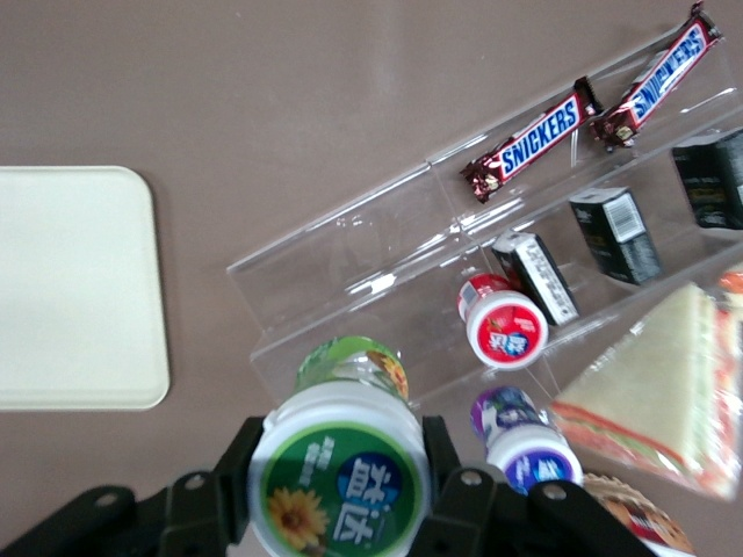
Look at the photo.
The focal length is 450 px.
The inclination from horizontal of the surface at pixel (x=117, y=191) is 0 deg.
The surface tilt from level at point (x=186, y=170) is 0 deg.
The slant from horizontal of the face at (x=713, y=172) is 86 deg.
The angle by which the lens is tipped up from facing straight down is 10 deg.
